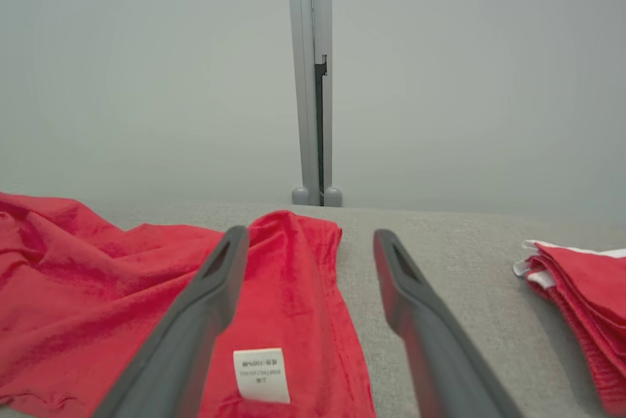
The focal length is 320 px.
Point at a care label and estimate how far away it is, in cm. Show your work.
Pixel: (259, 362)
Opposite edges: (236, 379), (285, 375)
Apparent size = √((285 − 236)² + (379 − 375)²) = 49 px
Real size ≈ 2.4 cm
Distance = focal length × real size ÷ apparent size = 320 × 2.4 ÷ 49 = 15.7 cm
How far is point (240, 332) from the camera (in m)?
0.202
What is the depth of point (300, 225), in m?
0.274
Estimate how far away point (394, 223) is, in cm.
35.7
